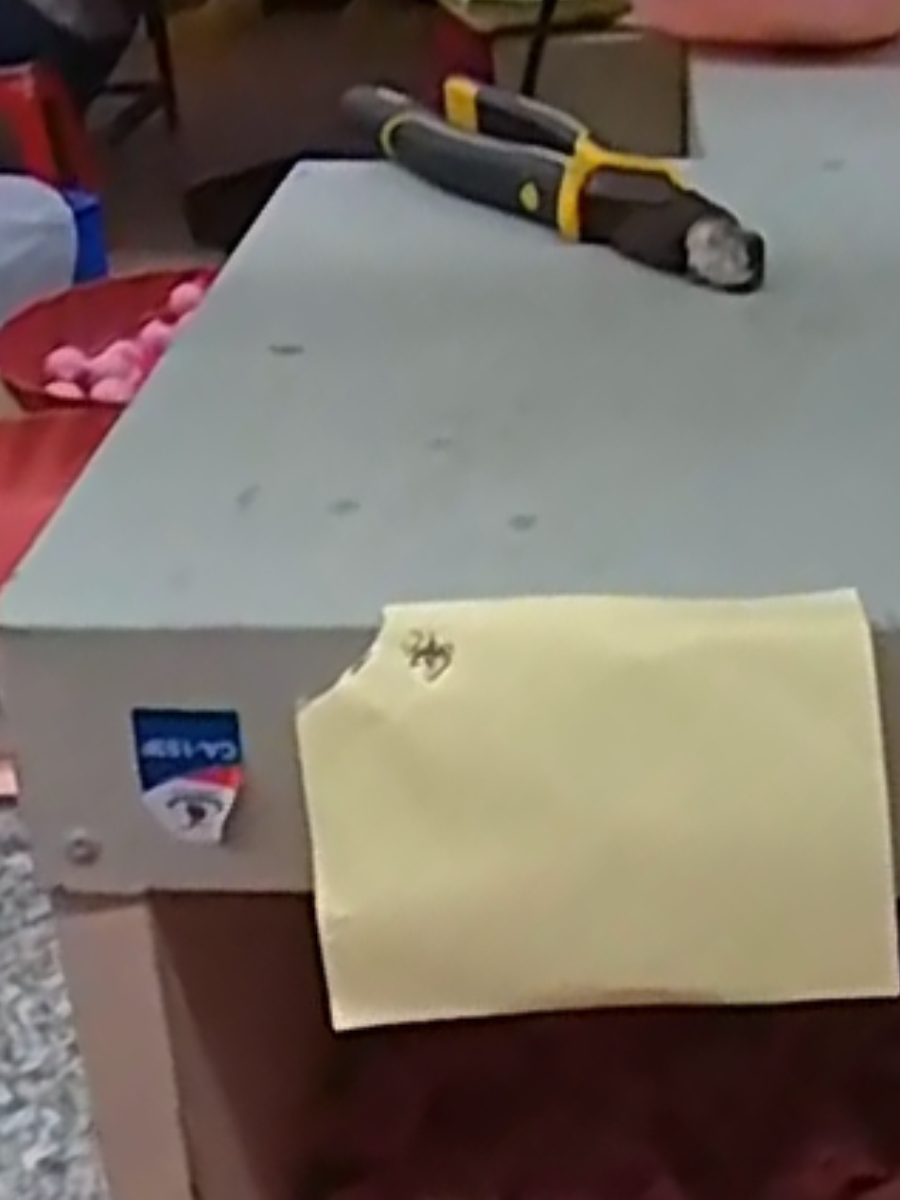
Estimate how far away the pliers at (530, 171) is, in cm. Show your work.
Edge pixels: (348, 90), (765, 261)
Actual size parallel to the image plane ≈ 13.7 cm
Size in pixels = sqrt((765 - 348)^2 + (261 - 90)^2) = 451 px
Focal length ≈ 1670 px
Distance from the camera = focal length * actual size / size in pixels = 1670 * 13.7 / 451 = 50.7 cm
